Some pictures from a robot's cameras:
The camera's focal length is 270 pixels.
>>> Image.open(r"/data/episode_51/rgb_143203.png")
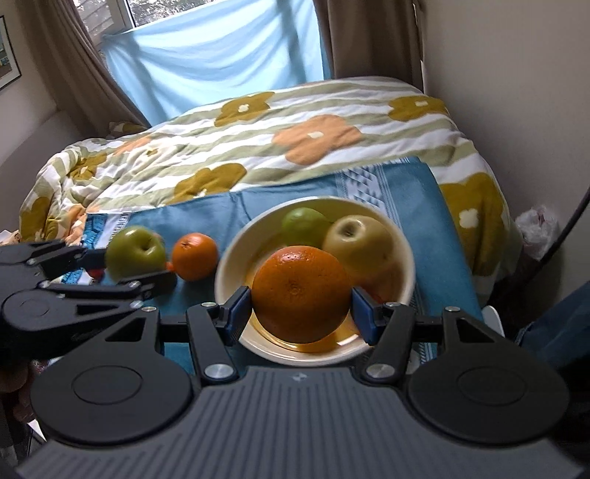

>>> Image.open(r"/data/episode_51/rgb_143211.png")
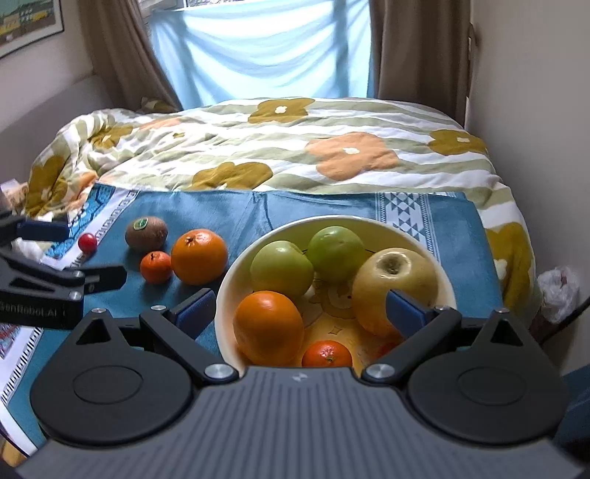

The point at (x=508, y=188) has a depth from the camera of 23.1 inches.
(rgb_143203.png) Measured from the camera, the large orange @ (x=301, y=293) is 4.7 inches away.
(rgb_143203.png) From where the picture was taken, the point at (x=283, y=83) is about 58.6 inches away.
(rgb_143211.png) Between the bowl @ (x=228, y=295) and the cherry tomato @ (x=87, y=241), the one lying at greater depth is the cherry tomato.
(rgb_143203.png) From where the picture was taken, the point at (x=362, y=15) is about 40.7 inches away.
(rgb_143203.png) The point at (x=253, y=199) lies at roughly 16.3 inches from the camera.
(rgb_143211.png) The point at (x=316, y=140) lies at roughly 35.3 inches from the camera.
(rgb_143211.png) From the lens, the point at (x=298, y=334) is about 7.3 inches away.
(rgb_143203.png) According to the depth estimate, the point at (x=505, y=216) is 20.6 inches from the camera.
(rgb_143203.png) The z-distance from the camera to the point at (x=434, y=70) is 41.7 inches.
